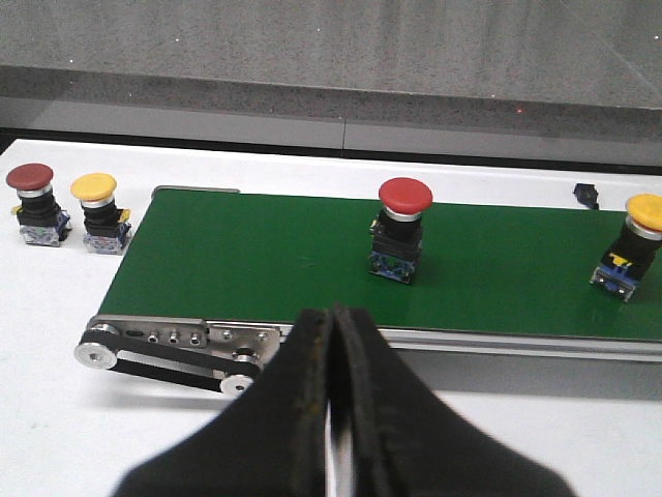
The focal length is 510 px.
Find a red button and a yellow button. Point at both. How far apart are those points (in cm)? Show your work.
Red button: at (405, 196), depth ≈ 35.6 cm
Yellow button: at (93, 186), depth ≈ 45.8 cm
Offset across the image ≈ 26.6 cm
Depth offset = 45.8 - 35.6 = 10.2 cm
Total distance = sqrt(offset across the image^2 + depth offset^2) = sqrt(26.6^2 + 10.2^2) = 28.5 cm
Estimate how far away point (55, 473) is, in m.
0.336
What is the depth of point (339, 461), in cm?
10.4
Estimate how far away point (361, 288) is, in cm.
38.6
